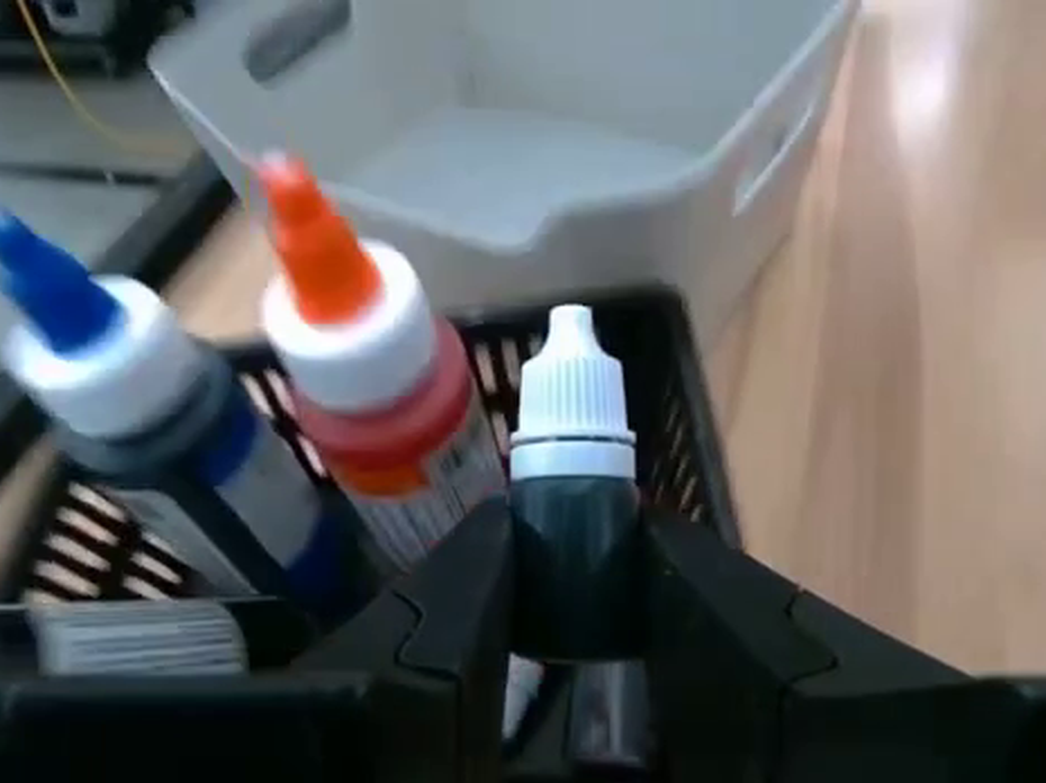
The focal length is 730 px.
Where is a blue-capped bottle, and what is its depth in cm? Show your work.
Position in the image: (165, 435)
Edge pixels: (92, 480), (212, 352)
Span in the image = sqrt((212 - 92)**2 + (480 - 352)**2) = 175 px
True span ~ 3.2 cm
Depth = focal length * true span / span in the image = 730 * 3.2 / 175 = 13.3 cm
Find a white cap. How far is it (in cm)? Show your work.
Position in the image: (574, 439)
Edge pixels: (520, 393), (624, 393)
Span in the image = 624 - 520 = 104 px
True span ~ 1.5 cm
Depth = focal length * true span / span in the image = 730 * 1.5 / 104 = 10.5 cm
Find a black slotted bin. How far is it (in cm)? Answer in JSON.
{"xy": [88, 559], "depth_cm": 17.8}
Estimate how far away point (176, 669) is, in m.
0.138
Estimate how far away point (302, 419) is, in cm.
13.2
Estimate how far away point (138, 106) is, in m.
2.328
